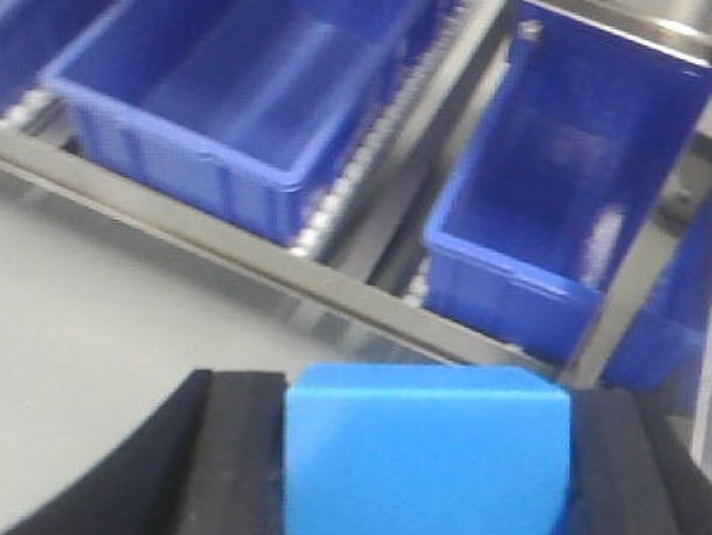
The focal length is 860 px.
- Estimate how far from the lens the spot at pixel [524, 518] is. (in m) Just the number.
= 0.105
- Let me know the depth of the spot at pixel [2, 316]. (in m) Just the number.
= 1.149
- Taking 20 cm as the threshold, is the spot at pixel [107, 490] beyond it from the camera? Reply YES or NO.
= NO
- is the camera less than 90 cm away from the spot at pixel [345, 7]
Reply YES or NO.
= NO
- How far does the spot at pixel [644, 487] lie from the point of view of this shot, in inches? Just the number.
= 3.7
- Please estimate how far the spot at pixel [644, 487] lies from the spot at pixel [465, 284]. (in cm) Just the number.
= 86.4
